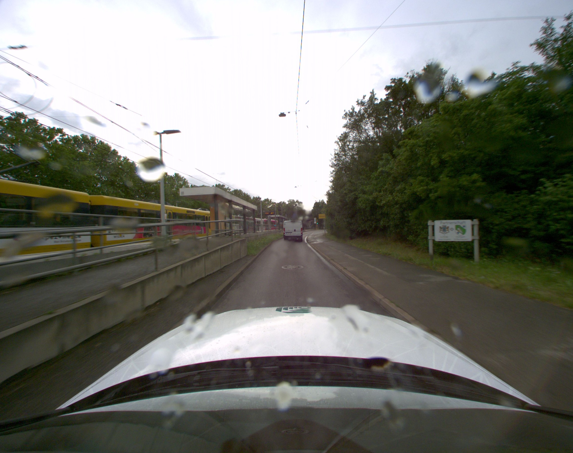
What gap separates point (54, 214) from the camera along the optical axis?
13.4 feet

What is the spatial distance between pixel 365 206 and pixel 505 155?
6.26 metres

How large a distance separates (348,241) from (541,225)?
11240mm

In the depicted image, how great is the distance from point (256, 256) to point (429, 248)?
7438 millimetres

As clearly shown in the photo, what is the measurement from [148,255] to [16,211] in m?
2.86

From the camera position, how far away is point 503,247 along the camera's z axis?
23.4 feet

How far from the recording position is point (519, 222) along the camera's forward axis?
6350mm

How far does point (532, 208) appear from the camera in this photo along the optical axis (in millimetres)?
5983

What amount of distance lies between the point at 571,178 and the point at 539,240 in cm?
202

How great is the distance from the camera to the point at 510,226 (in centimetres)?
649

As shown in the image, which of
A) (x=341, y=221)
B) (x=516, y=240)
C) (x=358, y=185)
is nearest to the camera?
(x=516, y=240)

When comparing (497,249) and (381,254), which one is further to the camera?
(381,254)

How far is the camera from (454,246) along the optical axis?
7.76m

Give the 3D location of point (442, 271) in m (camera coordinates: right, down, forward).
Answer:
(4.24, 1.29, 5.99)

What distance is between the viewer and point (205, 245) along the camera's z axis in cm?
805

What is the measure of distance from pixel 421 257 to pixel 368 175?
911 cm

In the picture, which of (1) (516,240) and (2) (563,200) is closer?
(2) (563,200)

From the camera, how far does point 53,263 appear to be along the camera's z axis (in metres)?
3.97

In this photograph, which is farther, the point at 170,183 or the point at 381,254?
the point at 170,183

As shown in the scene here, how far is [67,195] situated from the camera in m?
9.60

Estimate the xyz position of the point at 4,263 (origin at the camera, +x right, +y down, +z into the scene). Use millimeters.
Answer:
(-5112, 669, 3837)

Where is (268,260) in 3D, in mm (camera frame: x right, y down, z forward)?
(-1005, 1606, 9993)

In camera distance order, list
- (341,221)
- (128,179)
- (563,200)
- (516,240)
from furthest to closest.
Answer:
(128,179) > (341,221) > (516,240) > (563,200)
